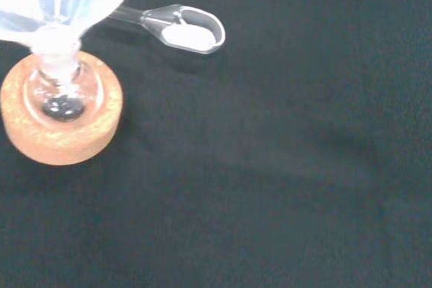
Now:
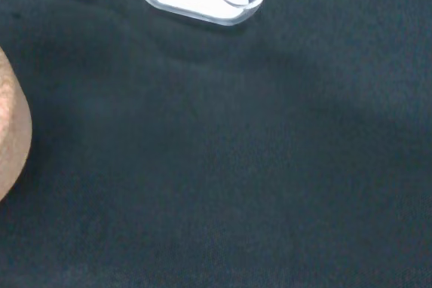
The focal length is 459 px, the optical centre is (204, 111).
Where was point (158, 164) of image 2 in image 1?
[179, 124]
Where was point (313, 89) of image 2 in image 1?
[250, 87]
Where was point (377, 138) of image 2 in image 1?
[282, 110]
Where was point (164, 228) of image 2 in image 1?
[186, 154]
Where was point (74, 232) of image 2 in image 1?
[144, 156]
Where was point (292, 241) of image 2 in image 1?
[245, 158]
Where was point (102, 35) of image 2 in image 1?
[142, 61]
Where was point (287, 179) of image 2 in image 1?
[241, 130]
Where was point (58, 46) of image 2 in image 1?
[121, 67]
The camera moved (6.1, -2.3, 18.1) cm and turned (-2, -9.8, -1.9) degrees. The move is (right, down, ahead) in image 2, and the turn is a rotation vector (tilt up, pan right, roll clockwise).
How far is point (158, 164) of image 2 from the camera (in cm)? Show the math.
In image 1: (179, 124)
Lens distortion: small
With the camera's turn undone = (179, 124) rotated by (2, 9.8, 1.9) degrees = (258, 108)
Disparity in x = 258 - 158 = 100 px
Pixels from centre = 258 - 204 = 54 px
Depth = (focal length * move right - pixels from centre * move ahead) / disparity = (459 * 6.1 - 54 * 18.1) / 100 = (2799.9 - 977.4) / 100 = 1822.5 / 100 = 18.2 cm
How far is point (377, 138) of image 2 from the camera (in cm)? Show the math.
In image 1: (282, 110)
Lens distortion: small
With the camera's turn undone = (282, 110) rotated by (2, 9.8, 1.9) degrees = (366, 98)
Disparity in y = 98 - 138 = -40 px
Pixels from centre = 98 - 111 = -13 px
Depth = (focal length * move down - pixels from centre * move ahead) / disparity = (459 * (-2.3) - (-13) * 18.1) / (-40) = (-1055.7 - (-235.3)) / (-40) = -820.4 / (-40) = 20.5 cm
